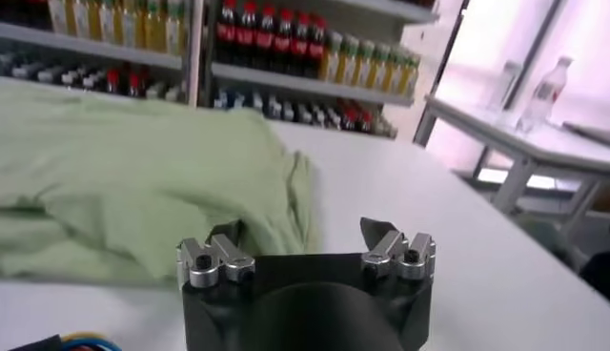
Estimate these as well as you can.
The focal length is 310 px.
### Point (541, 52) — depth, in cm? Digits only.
188.7

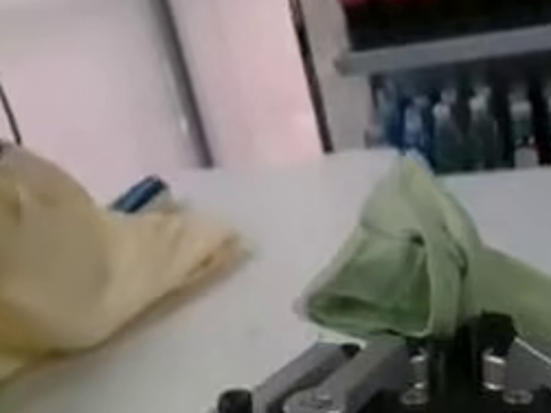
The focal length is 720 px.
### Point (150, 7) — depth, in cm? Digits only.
207.5

